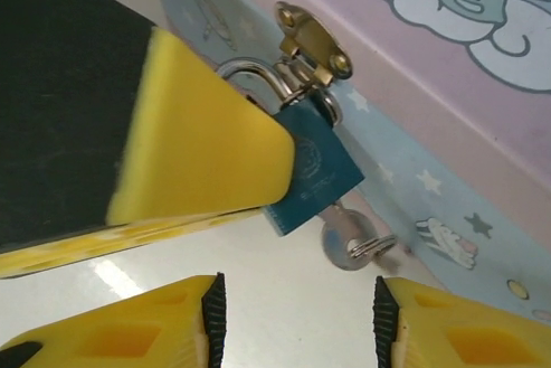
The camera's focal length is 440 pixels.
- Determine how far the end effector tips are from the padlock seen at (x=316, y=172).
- roughly 2.8cm
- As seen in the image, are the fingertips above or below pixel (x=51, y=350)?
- above
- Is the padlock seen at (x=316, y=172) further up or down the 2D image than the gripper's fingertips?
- up
